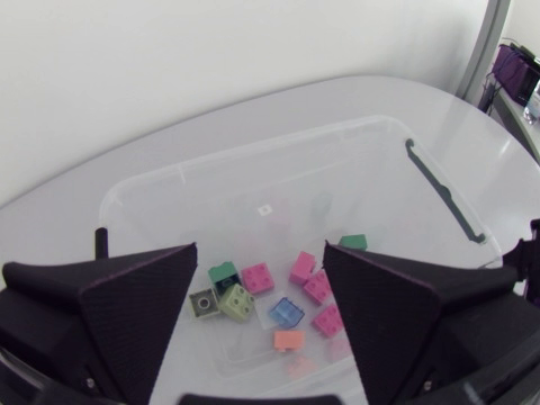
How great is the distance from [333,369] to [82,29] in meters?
0.52

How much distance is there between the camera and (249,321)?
0.28m

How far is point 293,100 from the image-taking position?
53.1 cm

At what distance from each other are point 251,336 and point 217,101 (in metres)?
0.45

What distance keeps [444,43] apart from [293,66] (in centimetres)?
77.3

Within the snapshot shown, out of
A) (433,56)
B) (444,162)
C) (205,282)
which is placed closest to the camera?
(205,282)

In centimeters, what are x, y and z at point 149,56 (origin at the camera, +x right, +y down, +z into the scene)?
(-20.9, -25.0, 35.3)

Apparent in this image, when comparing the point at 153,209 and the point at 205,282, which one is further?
the point at 205,282

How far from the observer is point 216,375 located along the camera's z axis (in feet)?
0.80

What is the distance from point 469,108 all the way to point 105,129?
3.209ft

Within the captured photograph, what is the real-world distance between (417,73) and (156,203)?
1022 millimetres

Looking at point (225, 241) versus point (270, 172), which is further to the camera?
point (225, 241)

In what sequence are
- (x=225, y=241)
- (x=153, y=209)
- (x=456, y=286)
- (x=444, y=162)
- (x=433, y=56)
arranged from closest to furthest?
(x=456, y=286), (x=153, y=209), (x=225, y=241), (x=444, y=162), (x=433, y=56)

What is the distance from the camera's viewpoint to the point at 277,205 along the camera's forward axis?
253mm

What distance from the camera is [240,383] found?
0.788 ft

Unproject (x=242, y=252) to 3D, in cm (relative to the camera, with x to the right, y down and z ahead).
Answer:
(-3.2, 6.0, 29.9)

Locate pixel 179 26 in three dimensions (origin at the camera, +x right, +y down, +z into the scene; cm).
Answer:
(-15.3, -29.7, 33.8)

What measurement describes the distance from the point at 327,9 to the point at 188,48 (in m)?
0.32

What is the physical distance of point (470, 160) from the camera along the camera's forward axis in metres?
0.45

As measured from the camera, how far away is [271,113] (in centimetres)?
50.3

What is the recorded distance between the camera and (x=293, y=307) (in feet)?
0.88

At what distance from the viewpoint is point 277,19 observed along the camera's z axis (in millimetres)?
411

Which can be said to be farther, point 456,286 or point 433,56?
point 433,56
